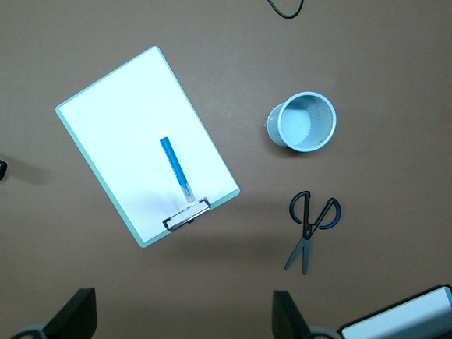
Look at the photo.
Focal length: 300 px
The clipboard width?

22.1 centimetres

